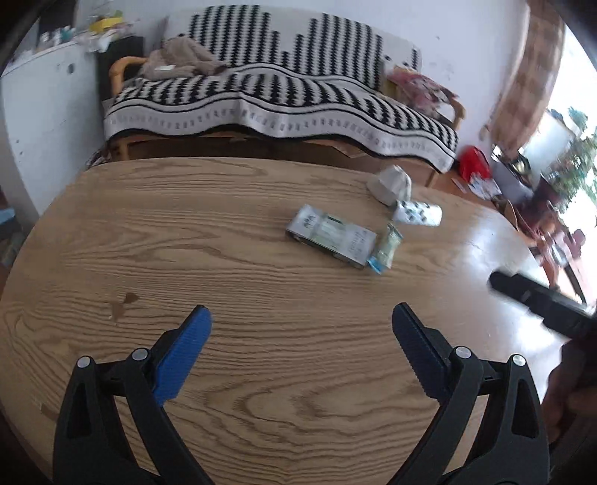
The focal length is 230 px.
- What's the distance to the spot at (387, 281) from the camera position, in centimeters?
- The camera is 26.2 cm from the spot at (387, 281).
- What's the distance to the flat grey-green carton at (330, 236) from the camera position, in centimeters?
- The camera is 27.5 cm from the flat grey-green carton at (330, 236).
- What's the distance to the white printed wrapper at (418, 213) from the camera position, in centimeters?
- The camera is 33.7 cm from the white printed wrapper at (418, 213).
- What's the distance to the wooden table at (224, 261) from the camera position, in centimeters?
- The camera is 24.0 cm from the wooden table at (224, 261).
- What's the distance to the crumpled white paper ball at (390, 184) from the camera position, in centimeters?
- The camera is 34.5 cm from the crumpled white paper ball at (390, 184).
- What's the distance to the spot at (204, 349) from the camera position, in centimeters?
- The camera is 17.6 cm from the spot at (204, 349).
